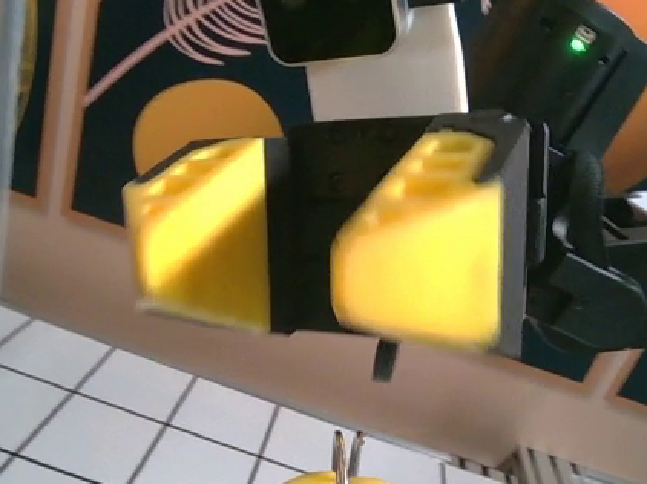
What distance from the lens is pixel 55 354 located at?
0.650m

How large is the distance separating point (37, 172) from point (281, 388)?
39.4 centimetres

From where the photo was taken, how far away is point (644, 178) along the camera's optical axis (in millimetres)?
640

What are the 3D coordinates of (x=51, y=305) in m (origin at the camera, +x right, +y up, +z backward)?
(-0.351, -0.082, -0.779)

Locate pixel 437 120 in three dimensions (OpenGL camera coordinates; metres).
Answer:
(0.031, 0.033, -0.167)

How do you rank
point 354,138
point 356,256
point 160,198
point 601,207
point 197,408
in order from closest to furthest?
1. point 356,256
2. point 160,198
3. point 354,138
4. point 601,207
5. point 197,408

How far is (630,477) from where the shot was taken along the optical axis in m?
0.750

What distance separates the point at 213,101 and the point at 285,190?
20.34 inches

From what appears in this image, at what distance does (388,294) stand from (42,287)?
2.490ft

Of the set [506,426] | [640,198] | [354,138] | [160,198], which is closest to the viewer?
[160,198]

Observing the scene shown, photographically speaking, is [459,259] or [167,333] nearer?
[459,259]

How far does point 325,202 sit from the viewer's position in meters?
0.195

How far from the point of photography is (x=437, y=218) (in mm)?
116

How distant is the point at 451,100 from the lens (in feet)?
0.617

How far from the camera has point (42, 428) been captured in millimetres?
549

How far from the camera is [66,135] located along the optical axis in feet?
2.326

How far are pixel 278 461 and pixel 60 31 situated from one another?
20.21 inches

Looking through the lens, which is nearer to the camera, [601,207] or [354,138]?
[354,138]

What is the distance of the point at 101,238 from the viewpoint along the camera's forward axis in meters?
0.744

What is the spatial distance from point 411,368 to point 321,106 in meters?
0.586

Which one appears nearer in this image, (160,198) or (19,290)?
(160,198)

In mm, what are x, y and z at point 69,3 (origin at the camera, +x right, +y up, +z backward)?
(-268, 251, -660)

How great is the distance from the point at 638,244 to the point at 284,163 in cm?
16.4
